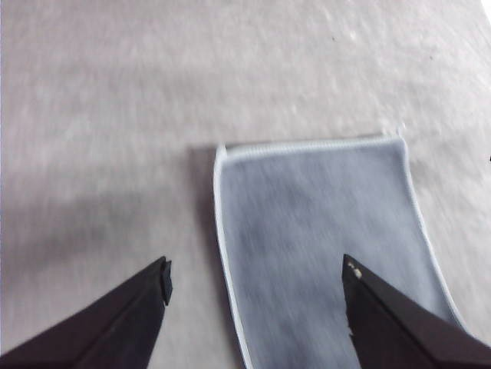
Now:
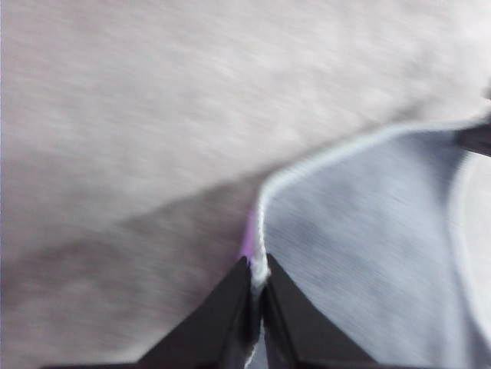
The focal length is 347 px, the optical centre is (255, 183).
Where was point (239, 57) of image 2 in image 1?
[252, 84]
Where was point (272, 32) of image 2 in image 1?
[273, 75]
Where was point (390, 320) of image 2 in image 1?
hidden
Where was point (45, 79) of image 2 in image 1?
[157, 77]
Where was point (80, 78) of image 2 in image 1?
[172, 79]
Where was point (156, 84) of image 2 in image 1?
[206, 89]
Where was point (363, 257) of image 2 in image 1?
[333, 215]
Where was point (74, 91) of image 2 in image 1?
[169, 84]
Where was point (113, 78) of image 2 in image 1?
[186, 82]
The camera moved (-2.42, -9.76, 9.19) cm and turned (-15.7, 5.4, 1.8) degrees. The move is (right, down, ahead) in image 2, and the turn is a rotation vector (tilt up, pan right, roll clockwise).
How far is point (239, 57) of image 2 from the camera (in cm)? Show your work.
Same point in image 1: (252, 84)
Lens distortion: small
With the camera's turn undone = (252, 84) rotated by (15.7, -5.4, -1.8) degrees = (211, -31)
Disparity in y = -31 - 57 = -88 px
Pixels from centre = -31 - 183 = -214 px
Depth = (focal length * move down - pixels from centre * move ahead) / disparity = (347 * (-9.76) - (-214) * 9.19) / (-88) = (-3386.72 - (-1966.66)) / (-88) = -1420.06 / (-88) = 16.1 cm
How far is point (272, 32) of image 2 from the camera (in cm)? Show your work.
Same point in image 1: (273, 75)
Lens distortion: small
With the camera's turn undone = (273, 75) rotated by (15.7, -5.4, -1.8) degrees = (235, -42)
Disparity in y = -42 - 32 = -74 px
Pixels from centre = -42 - 183 = -225 px
Depth = (focal length * move down - pixels from centre * move ahead) / disparity = (347 * (-9.76) - (-225) * 9.19) / (-74) = (-3386.72 - (-2067.75)) / (-74) = -1318.97 / (-74) = 17.8 cm
